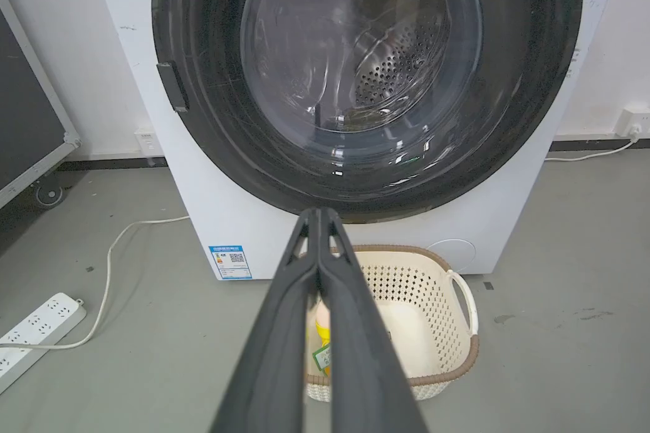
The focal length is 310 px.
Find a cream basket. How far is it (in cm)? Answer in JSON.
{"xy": [412, 280], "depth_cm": 59.9}
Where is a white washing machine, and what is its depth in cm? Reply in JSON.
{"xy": [361, 98], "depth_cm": 46.2}
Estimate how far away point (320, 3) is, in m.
0.38
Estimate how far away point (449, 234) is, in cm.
58.3
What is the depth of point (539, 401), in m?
0.50
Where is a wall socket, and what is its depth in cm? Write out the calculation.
Position in the image: (637, 115)
Opposite edges: (628, 136), (642, 108)
Apparent size = √((642 − 628)² + (136 − 108)²) = 31 px
Actual size ≈ 9.3 cm
Depth = focal length × actual size / apparent size = 310 × 9.3 / 31 = 93.0 cm
